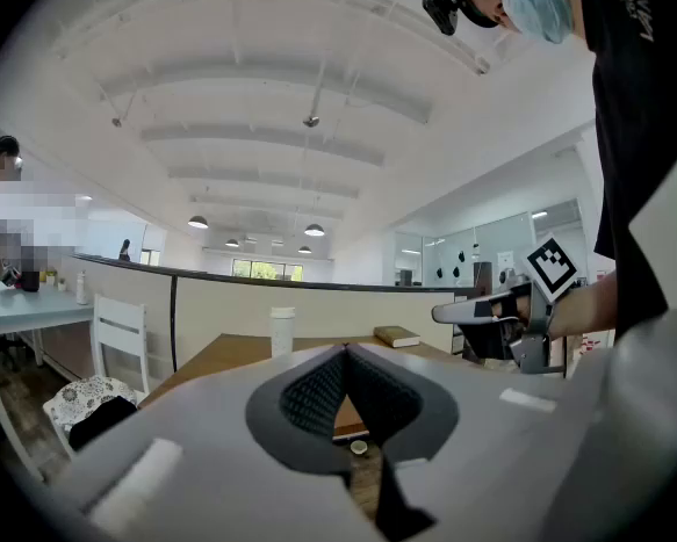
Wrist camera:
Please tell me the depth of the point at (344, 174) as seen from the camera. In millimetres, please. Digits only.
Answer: 4009
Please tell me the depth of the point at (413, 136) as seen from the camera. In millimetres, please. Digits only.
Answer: 2489
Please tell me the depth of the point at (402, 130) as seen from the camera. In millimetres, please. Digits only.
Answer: 2496
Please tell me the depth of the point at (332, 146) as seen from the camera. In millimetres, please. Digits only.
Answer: 3122
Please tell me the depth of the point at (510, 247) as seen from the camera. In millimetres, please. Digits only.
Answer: 2548
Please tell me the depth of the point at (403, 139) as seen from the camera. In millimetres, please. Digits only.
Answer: 2738
